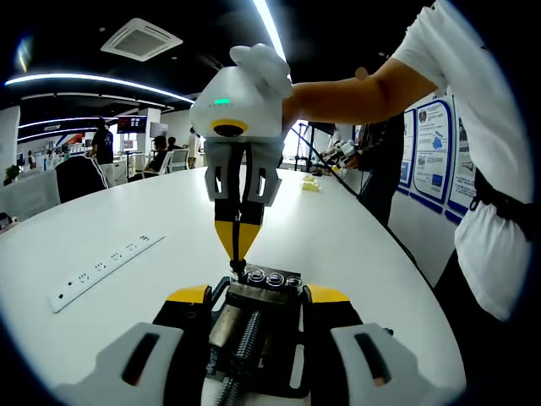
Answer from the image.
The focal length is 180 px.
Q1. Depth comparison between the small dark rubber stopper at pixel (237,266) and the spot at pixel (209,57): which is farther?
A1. That would be the spot at pixel (209,57).

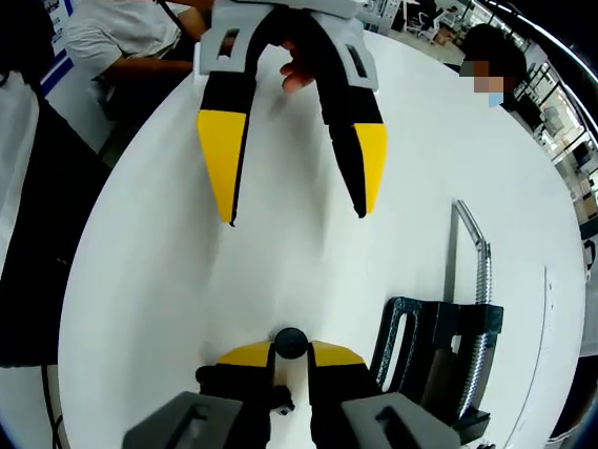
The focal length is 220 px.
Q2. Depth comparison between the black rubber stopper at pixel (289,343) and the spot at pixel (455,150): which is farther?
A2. That would be the spot at pixel (455,150).

